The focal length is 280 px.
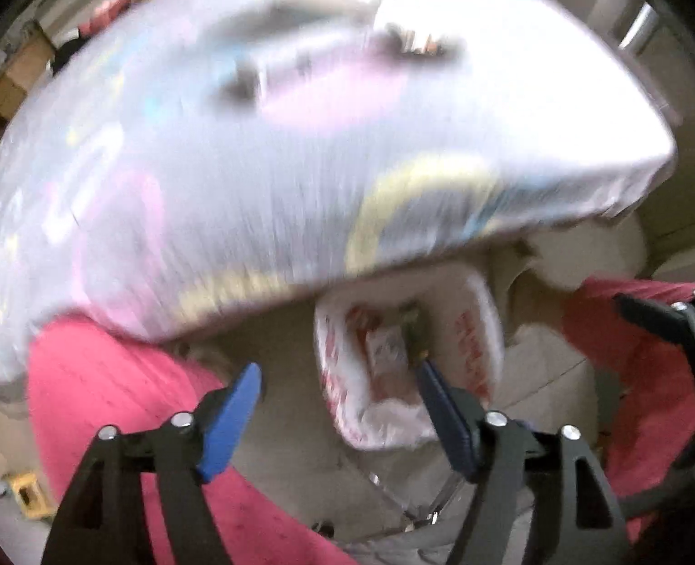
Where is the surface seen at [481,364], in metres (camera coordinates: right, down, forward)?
(0.190, 0.114, 0.351)

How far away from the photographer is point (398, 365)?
1.580ft

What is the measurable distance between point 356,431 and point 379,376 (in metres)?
0.15

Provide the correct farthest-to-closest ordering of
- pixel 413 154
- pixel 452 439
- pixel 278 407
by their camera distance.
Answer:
pixel 278 407, pixel 413 154, pixel 452 439

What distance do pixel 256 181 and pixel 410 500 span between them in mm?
663

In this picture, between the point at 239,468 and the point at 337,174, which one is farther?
the point at 239,468

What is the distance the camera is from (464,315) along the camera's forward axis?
391mm

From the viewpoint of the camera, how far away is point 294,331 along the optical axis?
0.56 meters

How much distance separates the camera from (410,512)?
0.37m

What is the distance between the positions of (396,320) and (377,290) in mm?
121

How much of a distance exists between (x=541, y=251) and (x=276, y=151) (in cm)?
66.8

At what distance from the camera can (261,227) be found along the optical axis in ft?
0.45

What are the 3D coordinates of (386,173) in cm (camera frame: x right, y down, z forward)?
(2.0, -5.6, 13.5)

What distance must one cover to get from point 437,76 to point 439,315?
398 mm

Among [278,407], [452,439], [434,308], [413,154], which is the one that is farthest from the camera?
[278,407]

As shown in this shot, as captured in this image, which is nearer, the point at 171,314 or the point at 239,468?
the point at 171,314

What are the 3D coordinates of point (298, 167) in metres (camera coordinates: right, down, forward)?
(-0.025, -0.060, 0.136)

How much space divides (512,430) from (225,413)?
92mm

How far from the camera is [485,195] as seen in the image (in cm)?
14.1

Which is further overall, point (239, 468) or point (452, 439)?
point (239, 468)

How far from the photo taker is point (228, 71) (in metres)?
0.16

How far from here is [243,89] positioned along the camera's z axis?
0.489 ft

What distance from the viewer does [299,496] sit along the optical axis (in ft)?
1.63
